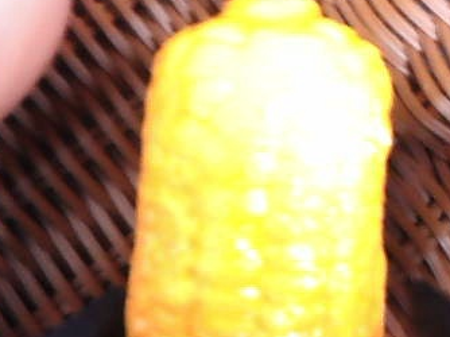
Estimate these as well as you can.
How far is it from the fingertips to the corn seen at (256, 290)?
a. 3.7 centimeters b. 11.2 centimeters c. 7.7 centimeters d. 5.3 centimeters
a

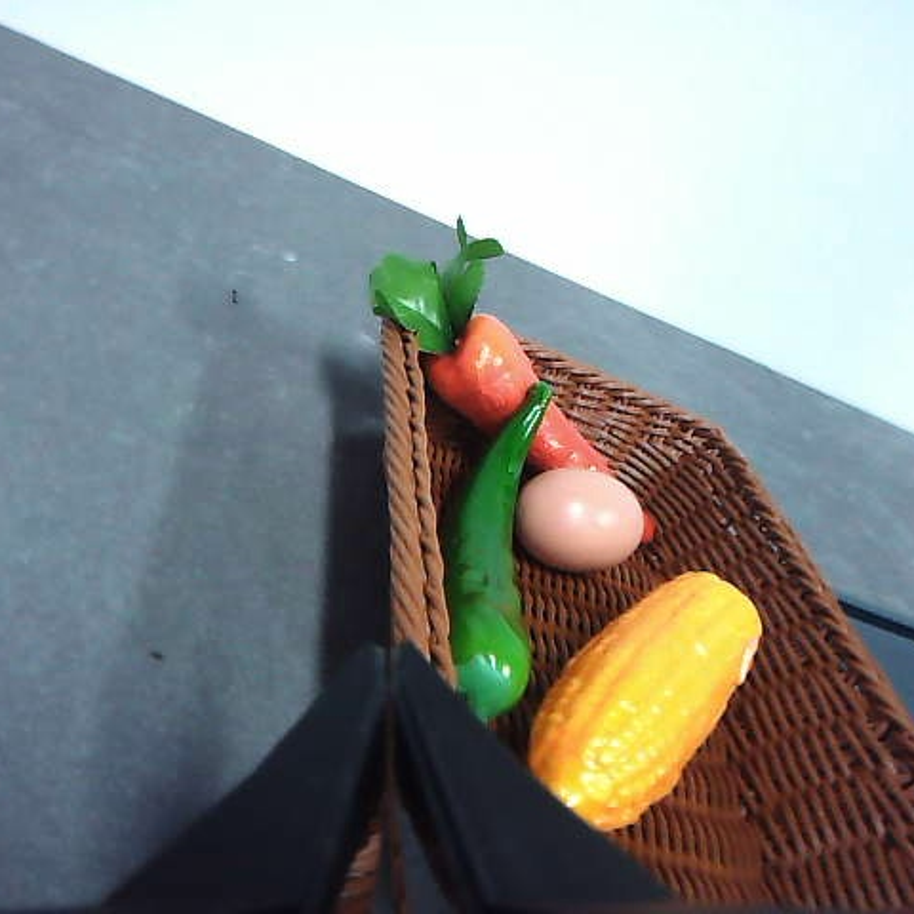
How far is it from the fingertips to the green pepper?
a. 14.5 centimeters b. 35.4 centimeters c. 22.7 centimeters
a

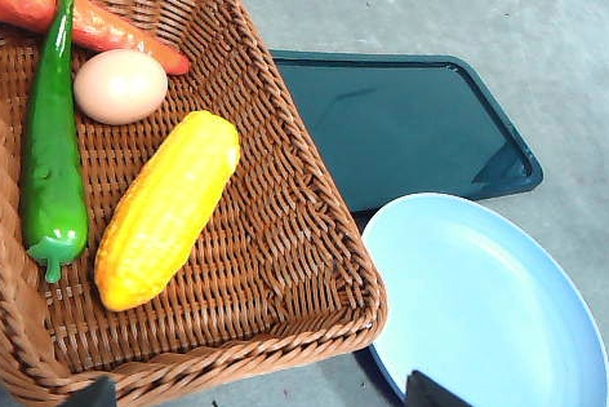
How far is it from the fingertips to the corn?
a. 18.8 centimeters b. 12.5 centimeters
a

